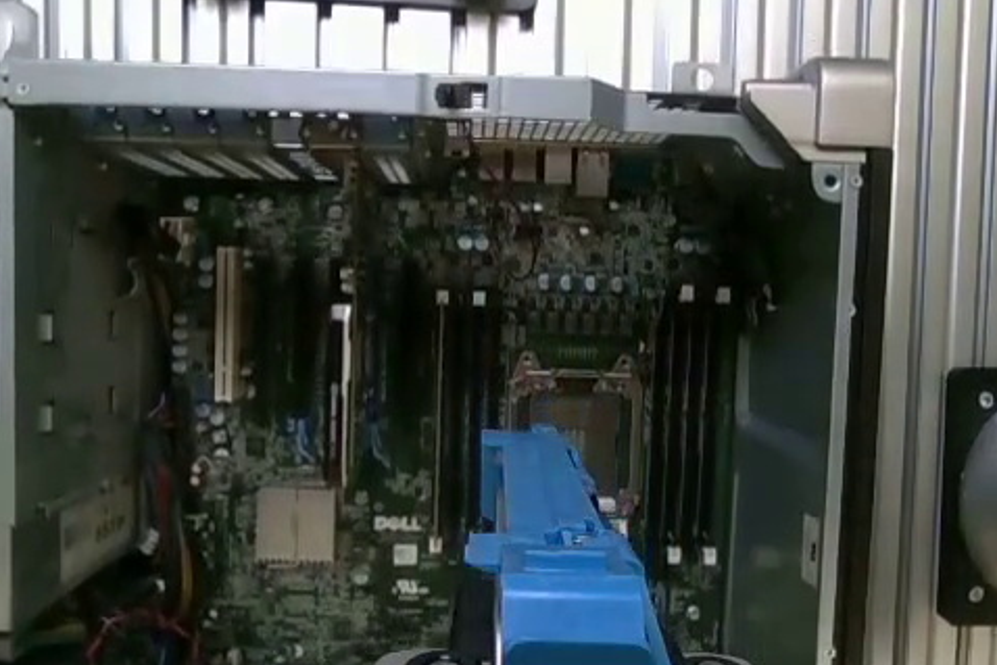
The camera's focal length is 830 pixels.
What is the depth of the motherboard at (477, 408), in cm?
47.3
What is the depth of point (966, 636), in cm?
51.9
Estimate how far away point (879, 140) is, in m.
0.319
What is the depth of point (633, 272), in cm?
47.2
